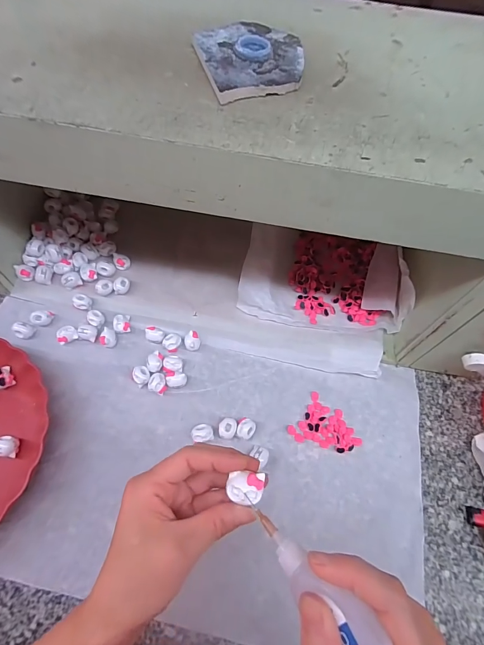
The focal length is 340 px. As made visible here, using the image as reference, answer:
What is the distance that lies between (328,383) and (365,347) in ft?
0.23

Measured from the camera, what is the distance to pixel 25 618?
1.058 ft

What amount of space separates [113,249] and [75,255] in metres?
0.06

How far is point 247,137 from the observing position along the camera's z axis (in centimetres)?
23.7

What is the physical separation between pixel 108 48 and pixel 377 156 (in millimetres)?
239

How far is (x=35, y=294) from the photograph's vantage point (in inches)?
18.86

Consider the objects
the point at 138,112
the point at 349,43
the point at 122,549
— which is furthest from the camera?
the point at 349,43

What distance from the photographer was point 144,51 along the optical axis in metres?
0.28

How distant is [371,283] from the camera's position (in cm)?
48.2

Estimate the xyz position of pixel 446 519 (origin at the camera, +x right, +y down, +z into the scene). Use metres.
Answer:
(0.237, 0.228, 0.387)

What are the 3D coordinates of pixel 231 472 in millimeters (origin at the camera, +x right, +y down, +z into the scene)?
(-8, 106, 236)

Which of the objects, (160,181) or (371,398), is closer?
(160,181)

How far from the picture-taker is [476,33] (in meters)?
0.34

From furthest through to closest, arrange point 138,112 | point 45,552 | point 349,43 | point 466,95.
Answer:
point 45,552 → point 349,43 → point 466,95 → point 138,112

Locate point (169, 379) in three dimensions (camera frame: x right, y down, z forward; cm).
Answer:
(-9.3, 7.2, 42.8)

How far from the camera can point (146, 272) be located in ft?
1.68

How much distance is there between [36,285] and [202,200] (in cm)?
33.5

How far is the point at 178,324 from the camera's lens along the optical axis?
473 mm

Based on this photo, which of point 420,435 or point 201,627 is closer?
point 201,627

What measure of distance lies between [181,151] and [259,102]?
75 mm

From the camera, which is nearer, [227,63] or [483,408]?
[227,63]

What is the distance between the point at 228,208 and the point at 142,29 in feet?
0.63

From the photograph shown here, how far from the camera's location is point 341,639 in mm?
165
